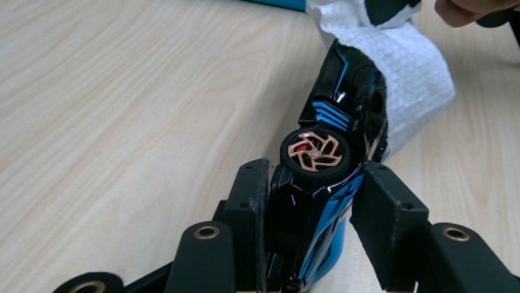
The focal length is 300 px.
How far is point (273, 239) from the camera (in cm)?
8.7
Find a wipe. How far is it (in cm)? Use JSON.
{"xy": [404, 54], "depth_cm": 12.9}
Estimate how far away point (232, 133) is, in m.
0.181
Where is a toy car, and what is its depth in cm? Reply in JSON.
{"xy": [340, 138], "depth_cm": 9.0}
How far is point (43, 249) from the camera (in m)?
0.127
